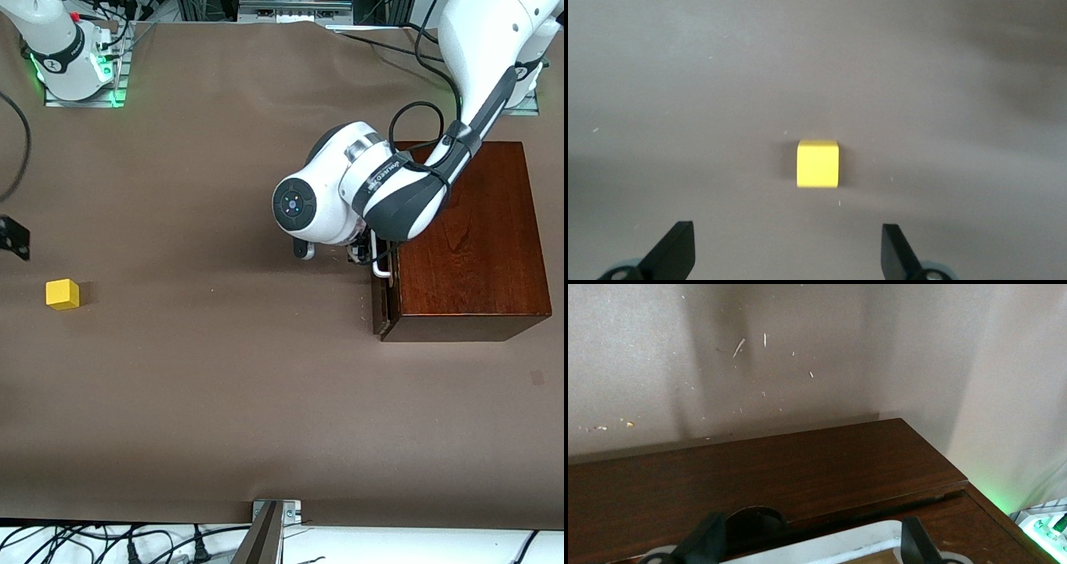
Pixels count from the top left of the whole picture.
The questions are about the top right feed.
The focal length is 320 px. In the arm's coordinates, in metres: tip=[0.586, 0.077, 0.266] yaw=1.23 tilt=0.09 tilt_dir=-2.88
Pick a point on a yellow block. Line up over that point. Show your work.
Yellow block: at (818, 163)
Where the gripper would land: (810, 156)
Error right in the image: about 0.009 m
Error up in the image: about -0.008 m
Image right, in the arm's axes = (cos(yaw), sin(yaw)) = (cos(1.23), sin(1.23)) = (0.334, 0.942)
Image up, in the arm's axes = (-sin(yaw), cos(yaw)) = (-0.942, 0.334)
Move = error right * image right + error up * image up = 0.009 * (0.334, 0.942) + (-0.008) * (-0.942, 0.334) = (0.011, 0.006) m
Target = tip + move = (0.586, 0.077) + (0.011, 0.006) = (0.597, 0.083) m
Length of the move = sqrt(0.011^2 + 0.006^2) = 0.013 m
Lined up already (within 0.02 m)? 0.013 < 0.02, so yes
